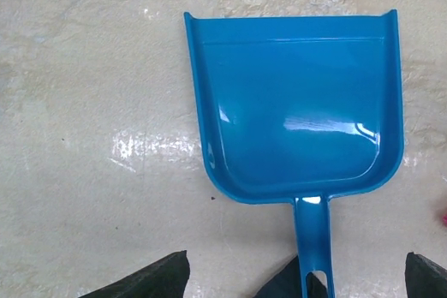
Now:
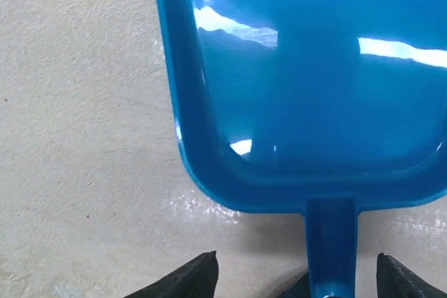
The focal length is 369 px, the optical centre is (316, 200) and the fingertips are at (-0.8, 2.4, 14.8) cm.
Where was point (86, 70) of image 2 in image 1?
[129, 116]
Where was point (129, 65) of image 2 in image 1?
[161, 112]
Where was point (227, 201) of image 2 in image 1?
[238, 198]
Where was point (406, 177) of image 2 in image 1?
[357, 179]
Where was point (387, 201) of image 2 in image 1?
[347, 192]
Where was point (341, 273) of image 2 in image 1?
[321, 251]
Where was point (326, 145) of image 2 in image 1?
[300, 161]
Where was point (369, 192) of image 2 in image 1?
[332, 190]
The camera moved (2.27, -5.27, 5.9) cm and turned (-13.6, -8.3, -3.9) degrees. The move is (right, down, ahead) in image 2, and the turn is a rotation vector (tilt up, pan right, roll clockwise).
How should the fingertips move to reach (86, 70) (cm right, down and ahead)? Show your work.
Match in image 1: (129, 116)
Lens distortion: small
Without the rotation = (129, 116) rotated by (13.6, 8.3, 3.9) degrees = (188, 14)
Disparity in x = 188 - 86 = 102 px
Pixels from centre = 188 - 316 = -128 px
Depth = (focal length * move right - pixels from centre * move ahead) / disparity = (369 * 2.27 - (-128) * 5.9) / 102 = (837.63 - (-755.2)) / 102 = 1592.83 / 102 = 15.6 cm
Right of the camera: about -9.9 cm
Down from the camera: about -5.6 cm
Offset = (right, down, depth) - fingertips = (-9.9, -5.6, 15.6) - (-0.8, 2.4, 14.8) = (-9.1, -8.0, 0.8) cm
Would closing now pinch that exact spot? no
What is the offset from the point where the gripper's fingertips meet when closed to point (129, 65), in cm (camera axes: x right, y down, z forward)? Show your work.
Match in image 1: (161, 112)
Lens distortion: small
Without the rotation = (161, 112) rotated by (13.6, 8.3, 3.9) degrees = (219, 10)
Disparity in x = 219 - 129 = 90 px
Pixels from centre = 219 - 316 = -97 px
Depth = (focal length * move right - pixels from centre * move ahead) / disparity = (369 * 2.27 - (-97) * 5.9) / 90 = (837.63 - (-572.3)) / 90 = 1409.93 / 90 = 15.7 cm
Right of the camera = (x - centre x) * depth / focal length = (129 - 316) * 15.7 / 369 = -8.0 cm
Down from the camera = (y - centre y) * depth / focal length = (65 - 200) * 15.7 / 369 = -5.7 cm
Offset = (right, down, depth) - fingertips = (-8.0, -5.7, 15.7) - (-0.8, 2.4, 14.8) = (-7.2, -8.1, 0.9) cm
Would closing now pinch that exact spot? no
